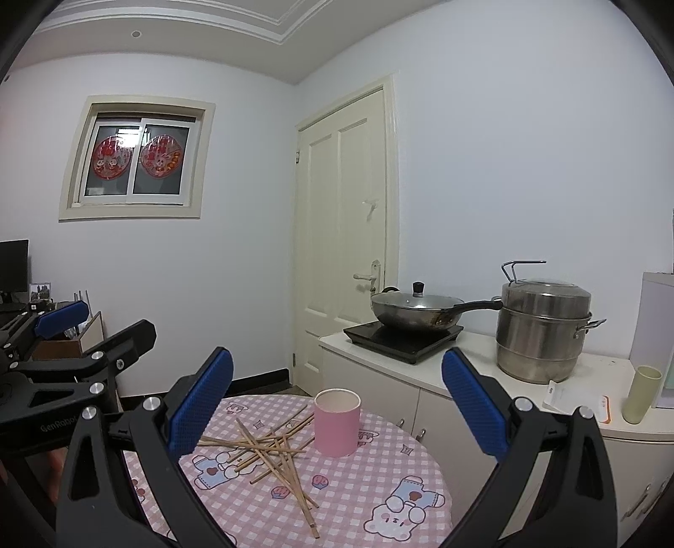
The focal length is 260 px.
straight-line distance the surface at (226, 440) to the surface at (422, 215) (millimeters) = 1075
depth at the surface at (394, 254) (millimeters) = 1199
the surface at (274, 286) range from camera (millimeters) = 1891
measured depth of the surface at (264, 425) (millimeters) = 468
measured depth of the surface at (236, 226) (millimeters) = 1673
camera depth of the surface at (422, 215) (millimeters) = 1081
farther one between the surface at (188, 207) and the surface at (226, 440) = surface at (188, 207)
